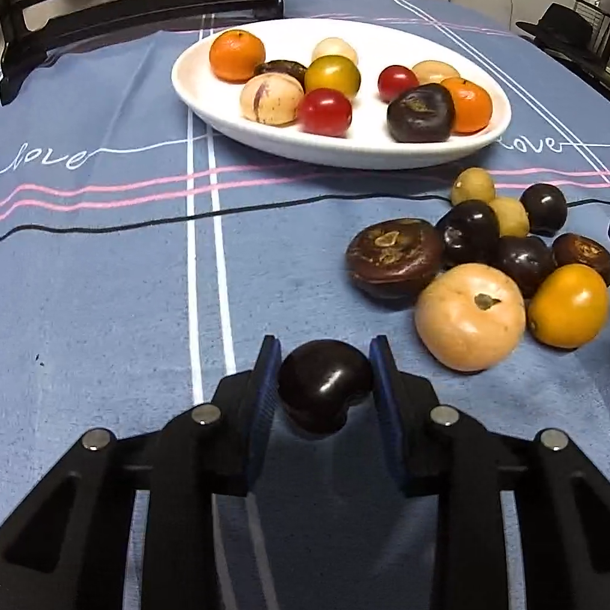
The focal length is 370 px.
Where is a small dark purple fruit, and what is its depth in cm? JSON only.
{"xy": [324, 375], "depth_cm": 10.3}
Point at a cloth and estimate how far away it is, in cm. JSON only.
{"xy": [131, 329], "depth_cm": 13.6}
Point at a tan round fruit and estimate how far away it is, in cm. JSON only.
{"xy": [468, 315], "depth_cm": 12.5}
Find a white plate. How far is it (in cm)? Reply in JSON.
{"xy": [368, 145], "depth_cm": 17.1}
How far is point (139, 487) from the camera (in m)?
0.06
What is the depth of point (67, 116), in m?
0.24
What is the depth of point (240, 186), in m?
0.20
